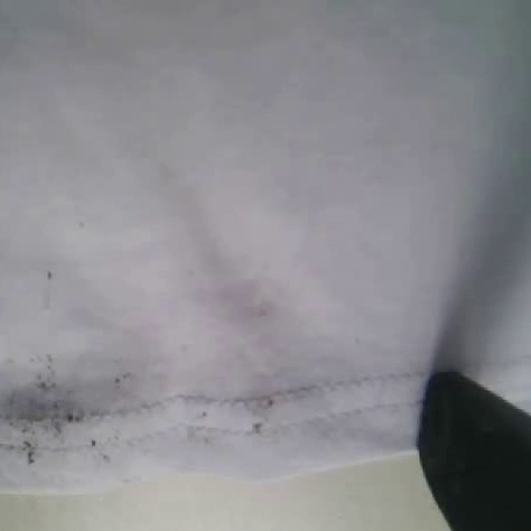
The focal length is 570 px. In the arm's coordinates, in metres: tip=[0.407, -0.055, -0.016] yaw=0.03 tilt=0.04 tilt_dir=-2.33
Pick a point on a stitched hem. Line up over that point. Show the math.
Stitched hem: pixel (196, 424)
Going straight down, the gripper lands at: (202, 410)
Offset right in the picture ≈ -0.001 m
Offset up in the picture ≈ -0.003 m
Picture right, in the arm's axes = (cos(yaw), sin(yaw)) = (cos(0.03), sin(0.03)) = (1.000, 0.030)
Picture up, in the arm's axes = (-sin(yaw), cos(yaw)) = (-0.030, 1.000)
Move = offset right × picture right + offset up × picture up = -0.001 × (1.000, 0.030) + (-0.003) × (-0.030, 1.000) = (-0.001, -0.003) m
New position = tip + move = (0.407, -0.055) + (-0.001, -0.003) = (0.406, -0.058) m
Distance to move = √((-0.001)² + (-0.003)²) = 0.003 m
Lined up before the move (within 0.02 m)? 0.003 < 0.02, so yes
